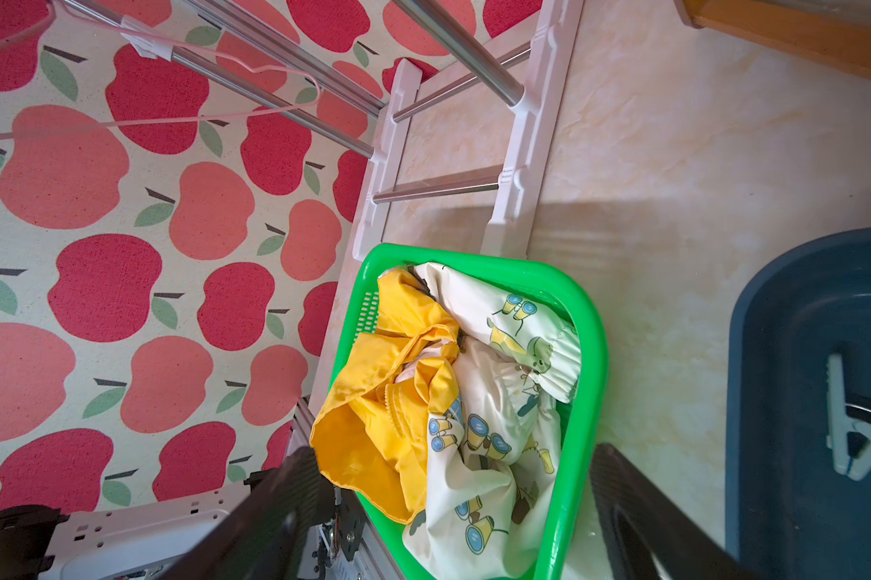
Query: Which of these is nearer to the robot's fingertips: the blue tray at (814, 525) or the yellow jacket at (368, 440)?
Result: blue tray
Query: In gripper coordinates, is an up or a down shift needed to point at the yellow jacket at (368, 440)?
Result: down
